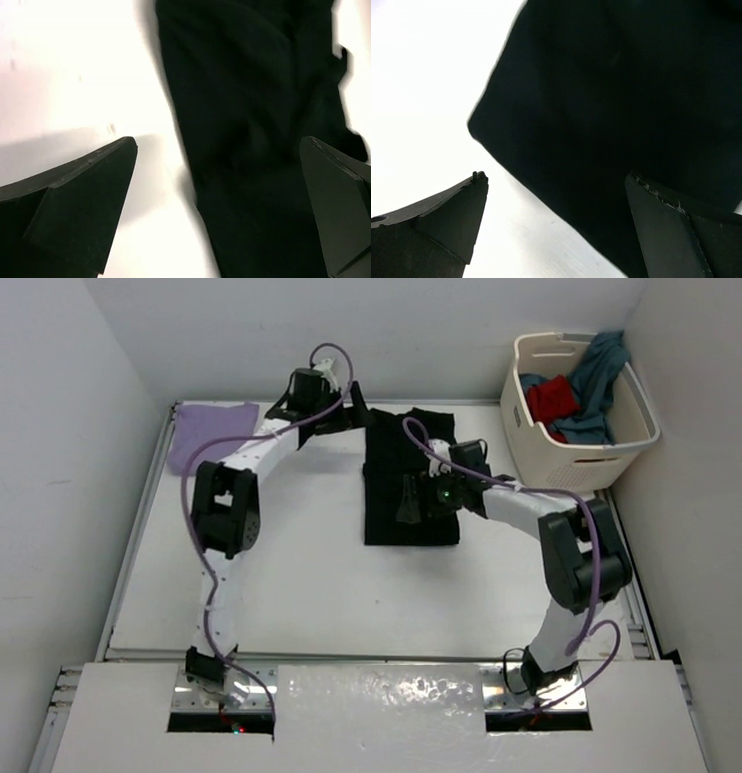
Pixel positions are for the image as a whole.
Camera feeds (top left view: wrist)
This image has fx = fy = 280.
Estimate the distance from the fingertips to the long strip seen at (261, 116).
About 5.3 in straight-line.
